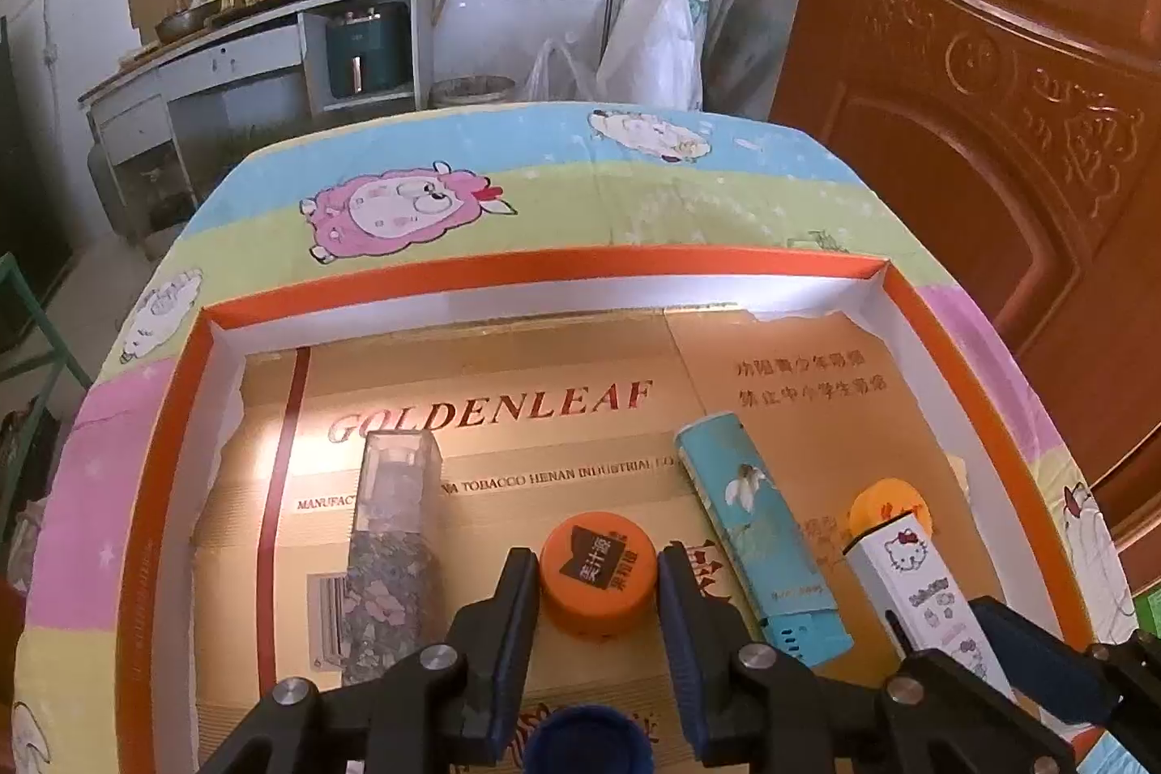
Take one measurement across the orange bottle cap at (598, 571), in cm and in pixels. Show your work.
True span: about 3.2 cm
Edges: (598, 511), (598, 637)
Span in pixels = 637 - 511 = 126 px
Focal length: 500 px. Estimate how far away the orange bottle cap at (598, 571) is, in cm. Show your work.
Depth = focal length * true span / span in pixels = 500 * 3.2 / 126 = 12.7 cm
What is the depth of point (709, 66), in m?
1.144
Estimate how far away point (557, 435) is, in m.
0.159
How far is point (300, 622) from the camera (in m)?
0.114
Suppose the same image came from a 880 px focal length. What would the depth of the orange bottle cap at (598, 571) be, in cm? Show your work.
Depth = focal length * true span / span in pixels = 880 * 3.2 / 126 = 22.3 cm
